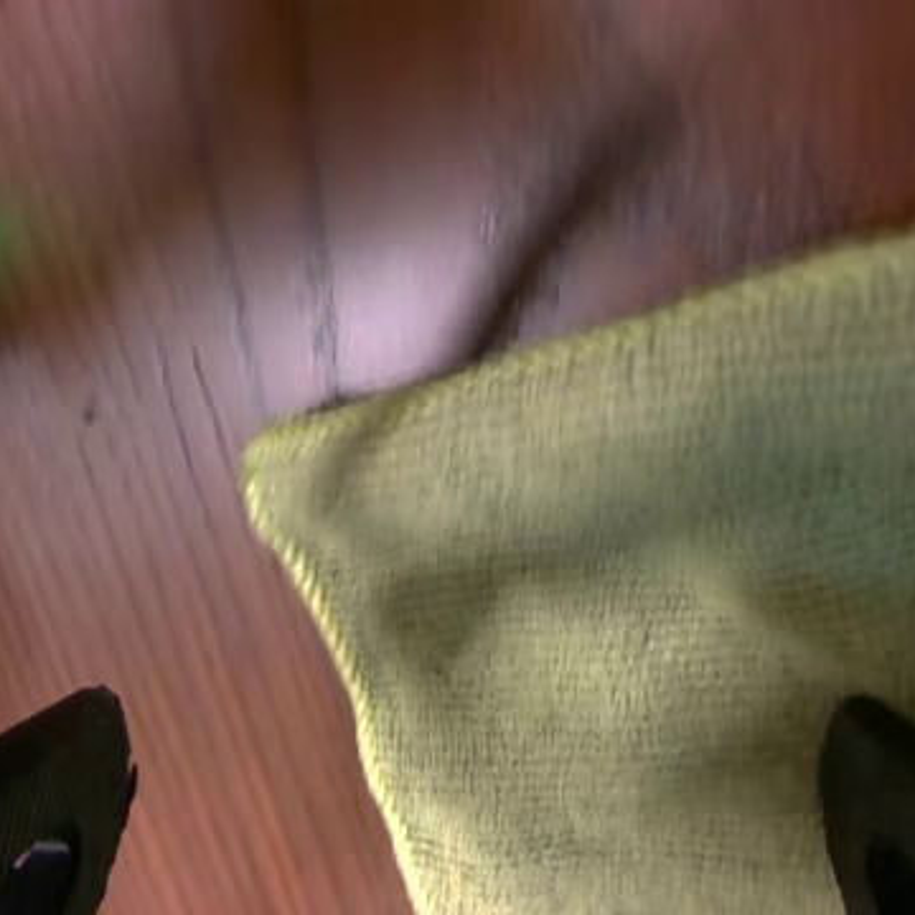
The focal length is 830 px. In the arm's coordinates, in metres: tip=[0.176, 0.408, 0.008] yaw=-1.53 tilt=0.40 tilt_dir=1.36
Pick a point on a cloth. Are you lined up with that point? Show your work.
Cloth: at (898, 479)
Where the gripper would land: (528, 662)
Offset right in the image ≈ 0.040 m
Offset up in the image ≈ 0.034 m
Image right, in the arm's axes = (cos(yaw), sin(yaw)) = (cos(-1.53), sin(-1.53)) = (0.041, -0.999)
Image up, in the arm's axes = (-sin(yaw), cos(yaw)) = (0.999, 0.041)
Move = offset right · image right + offset up · image up = 0.040 · (0.041, -0.999) + 0.034 · (0.999, 0.041) = (0.036, -0.039) m
Goal = tip + move = (0.176, 0.408) + (0.036, -0.039) = (0.212, 0.369) m
Distance to move = √(0.036² + (-0.039)²) = 0.053 m
Lined up (within 0.02 m)? 0.053 ≥ 0.02, so no
